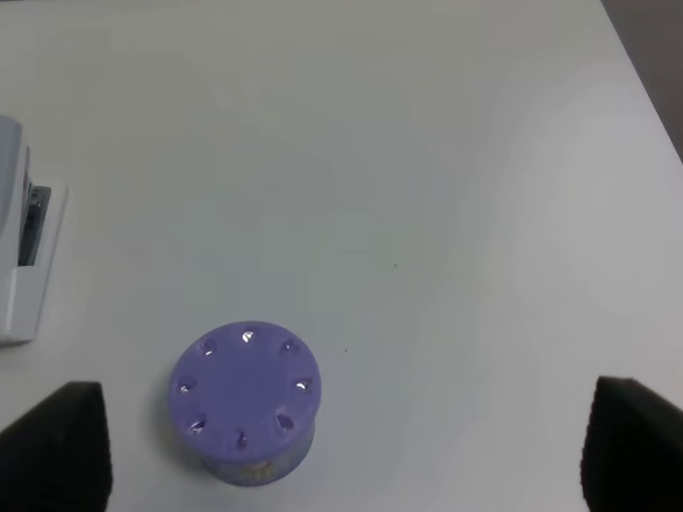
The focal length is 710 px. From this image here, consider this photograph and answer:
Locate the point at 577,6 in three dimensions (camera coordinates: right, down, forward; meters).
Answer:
(0.213, -0.225, 0.644)

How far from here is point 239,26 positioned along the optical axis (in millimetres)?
620

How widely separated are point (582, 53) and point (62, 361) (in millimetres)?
472

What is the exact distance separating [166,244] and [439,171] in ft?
0.661

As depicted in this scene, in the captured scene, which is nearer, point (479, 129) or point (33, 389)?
point (33, 389)

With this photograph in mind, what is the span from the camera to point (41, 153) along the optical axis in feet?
1.719

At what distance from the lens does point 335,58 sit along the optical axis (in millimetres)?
595

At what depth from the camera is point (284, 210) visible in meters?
0.494

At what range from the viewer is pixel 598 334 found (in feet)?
1.437

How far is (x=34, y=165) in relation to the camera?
51.7 centimetres

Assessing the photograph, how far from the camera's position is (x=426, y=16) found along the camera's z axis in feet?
2.072

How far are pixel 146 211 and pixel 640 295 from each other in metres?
0.332

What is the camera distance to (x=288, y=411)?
34.6 centimetres

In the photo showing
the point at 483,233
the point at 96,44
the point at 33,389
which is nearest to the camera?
the point at 33,389

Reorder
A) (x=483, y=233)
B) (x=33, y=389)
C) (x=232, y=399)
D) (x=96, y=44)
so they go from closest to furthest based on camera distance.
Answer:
(x=232, y=399) → (x=33, y=389) → (x=483, y=233) → (x=96, y=44)

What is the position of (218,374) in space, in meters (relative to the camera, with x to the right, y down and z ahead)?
(-0.062, 0.060, 0.357)

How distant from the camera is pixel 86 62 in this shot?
1.930 ft

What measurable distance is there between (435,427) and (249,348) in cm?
11.7

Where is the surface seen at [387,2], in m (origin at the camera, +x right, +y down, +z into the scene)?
(0.041, -0.229, 0.644)

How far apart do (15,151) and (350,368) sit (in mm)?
242

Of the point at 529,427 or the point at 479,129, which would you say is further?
the point at 479,129

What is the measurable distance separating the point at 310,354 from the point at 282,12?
1.249 ft
